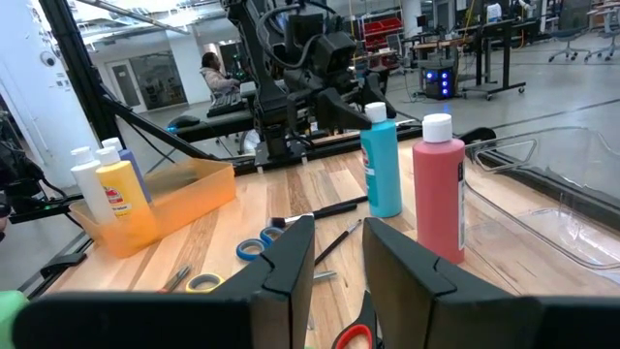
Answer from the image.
Operator: Would you mind estimating how wide the white cap at [438, 121] is? A rough figure will do.
Robot: 1 inch
Operator: How far is the pink bottle from me, looking through this camera? A rough figure will do.
Robot: 12 inches
